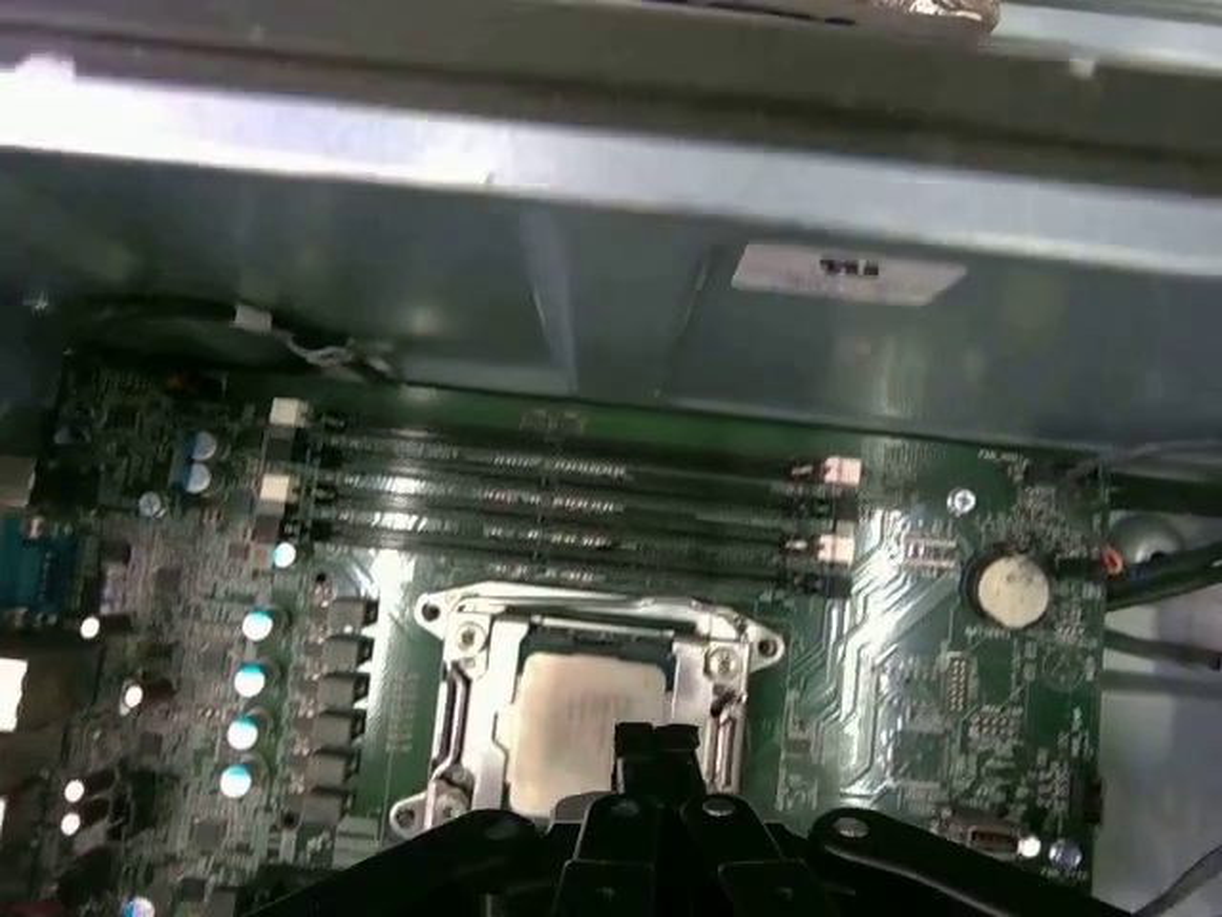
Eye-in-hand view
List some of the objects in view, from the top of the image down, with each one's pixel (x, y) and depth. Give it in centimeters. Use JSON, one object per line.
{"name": "black cable", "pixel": [319, 348], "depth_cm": 19.2}
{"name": "cylindrical capacitor", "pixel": [203, 446], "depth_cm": 20.7}
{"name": "black cable", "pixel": [1123, 455], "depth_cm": 20.0}
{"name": "cylindrical capacitor", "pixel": [197, 478], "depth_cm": 20.5}
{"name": "green motherboard", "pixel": [270, 547], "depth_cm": 20.8}
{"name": "black cable", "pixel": [1184, 572], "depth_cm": 22.3}
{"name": "cylindrical capacitor", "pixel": [113, 625], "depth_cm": 20.5}
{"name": "cylindrical capacitor", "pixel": [256, 625], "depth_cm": 20.1}
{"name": "black cable", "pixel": [1116, 640], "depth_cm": 22.8}
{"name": "cylindrical capacitor", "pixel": [251, 681], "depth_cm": 20.0}
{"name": "metal CPU socket bracket", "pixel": [537, 682], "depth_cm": 20.2}
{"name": "cylindrical capacitor", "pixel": [144, 692], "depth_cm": 19.7}
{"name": "cylindrical capacitor", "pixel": [245, 732], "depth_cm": 19.9}
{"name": "cylindrical capacitor", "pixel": [239, 778], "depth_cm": 19.9}
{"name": "cylindrical capacitor", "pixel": [102, 780], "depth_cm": 20.1}
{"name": "cylindrical capacitor", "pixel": [92, 812], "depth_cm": 19.7}

